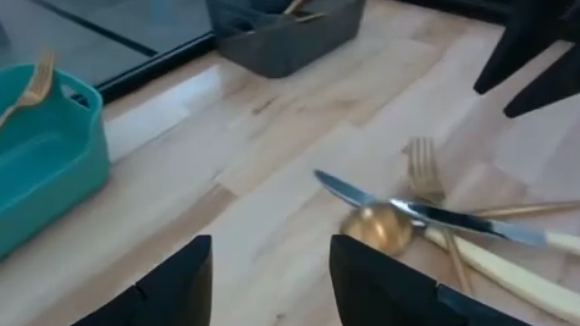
Does the teal bin at (3, 217) lie within pixel columns 0 to width / 2?
Answer:
yes
If you faced the camera, which of your ears, right or left, would be nearer to the teal bin at (3, 217)?
Answer:
right
